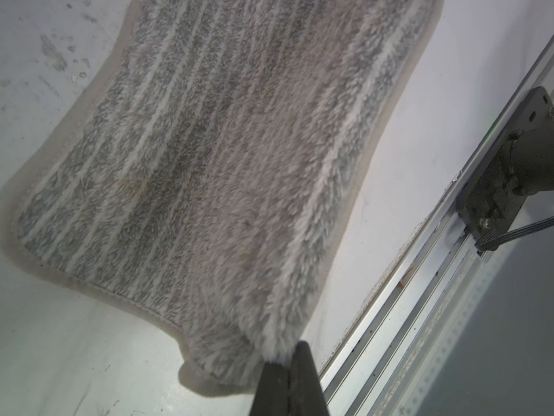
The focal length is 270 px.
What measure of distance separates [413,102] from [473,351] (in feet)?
0.804

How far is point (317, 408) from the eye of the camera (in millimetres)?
64

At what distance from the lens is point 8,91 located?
0.462ft

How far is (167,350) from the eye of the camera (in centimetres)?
17.5

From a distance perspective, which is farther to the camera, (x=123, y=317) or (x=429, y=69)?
(x=429, y=69)

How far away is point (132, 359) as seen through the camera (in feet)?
0.548

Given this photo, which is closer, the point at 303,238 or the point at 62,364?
the point at 303,238

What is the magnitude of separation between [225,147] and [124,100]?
2.55 inches

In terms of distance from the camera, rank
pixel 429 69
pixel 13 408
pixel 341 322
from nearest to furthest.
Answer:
pixel 13 408, pixel 341 322, pixel 429 69

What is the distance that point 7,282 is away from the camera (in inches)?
5.63

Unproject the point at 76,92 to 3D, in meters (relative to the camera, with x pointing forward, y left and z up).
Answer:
(0.152, 0.117, 0.063)

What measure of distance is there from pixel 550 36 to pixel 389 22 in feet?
1.293

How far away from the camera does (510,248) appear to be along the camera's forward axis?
30.2 cm

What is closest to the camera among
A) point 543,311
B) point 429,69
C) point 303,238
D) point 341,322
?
point 303,238

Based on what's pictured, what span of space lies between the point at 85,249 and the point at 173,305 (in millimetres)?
60

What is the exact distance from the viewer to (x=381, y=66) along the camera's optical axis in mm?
95

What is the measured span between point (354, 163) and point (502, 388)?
352 millimetres

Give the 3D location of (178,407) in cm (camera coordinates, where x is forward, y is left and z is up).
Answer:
(17.8, 6.6, -12.3)

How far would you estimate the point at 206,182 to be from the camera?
17.2cm

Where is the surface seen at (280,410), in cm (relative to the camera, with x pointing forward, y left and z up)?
(6.3, -0.1, -4.4)

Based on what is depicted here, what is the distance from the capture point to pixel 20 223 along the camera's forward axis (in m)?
0.144

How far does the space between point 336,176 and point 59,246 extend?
159 mm

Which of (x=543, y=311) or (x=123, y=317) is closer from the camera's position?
(x=123, y=317)
